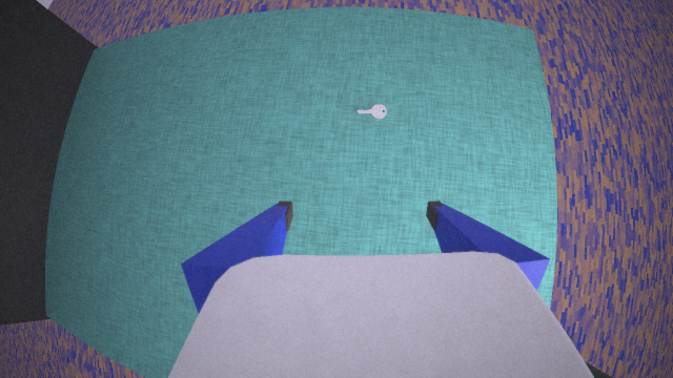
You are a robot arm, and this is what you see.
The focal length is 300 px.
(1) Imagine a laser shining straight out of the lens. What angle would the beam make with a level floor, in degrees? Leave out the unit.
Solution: 78
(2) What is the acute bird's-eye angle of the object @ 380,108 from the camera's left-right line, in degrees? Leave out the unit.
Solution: 2
